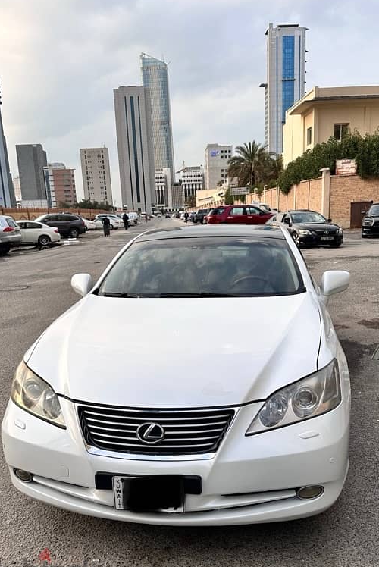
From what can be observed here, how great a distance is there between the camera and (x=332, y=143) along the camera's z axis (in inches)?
1112

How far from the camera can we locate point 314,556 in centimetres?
205

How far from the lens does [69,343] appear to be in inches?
96.9

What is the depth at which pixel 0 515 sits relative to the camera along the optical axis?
2398 mm

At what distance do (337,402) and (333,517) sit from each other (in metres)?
0.70

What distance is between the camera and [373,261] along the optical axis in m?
11.9

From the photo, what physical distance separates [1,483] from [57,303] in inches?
220

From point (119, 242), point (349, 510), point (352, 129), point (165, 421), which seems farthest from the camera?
point (352, 129)

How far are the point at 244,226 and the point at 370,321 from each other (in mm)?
2933

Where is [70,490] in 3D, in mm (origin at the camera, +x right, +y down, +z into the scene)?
(-578, 999, 2024)

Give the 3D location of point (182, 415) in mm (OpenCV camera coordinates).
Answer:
(-33, 603, 1908)

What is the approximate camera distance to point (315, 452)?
1926mm

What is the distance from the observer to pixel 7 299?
28.8ft

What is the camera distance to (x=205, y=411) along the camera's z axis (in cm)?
191

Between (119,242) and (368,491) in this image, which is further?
(119,242)

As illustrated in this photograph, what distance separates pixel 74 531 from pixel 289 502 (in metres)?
1.17

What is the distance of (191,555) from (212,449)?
64 centimetres

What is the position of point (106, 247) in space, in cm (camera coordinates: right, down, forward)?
(-421, -183, 2115)

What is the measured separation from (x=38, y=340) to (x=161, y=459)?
50.2 inches

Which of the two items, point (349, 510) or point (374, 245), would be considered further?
point (374, 245)

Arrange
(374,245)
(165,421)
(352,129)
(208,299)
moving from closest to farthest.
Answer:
(165,421) → (208,299) → (374,245) → (352,129)

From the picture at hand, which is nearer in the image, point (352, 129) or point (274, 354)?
point (274, 354)

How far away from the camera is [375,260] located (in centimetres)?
1199
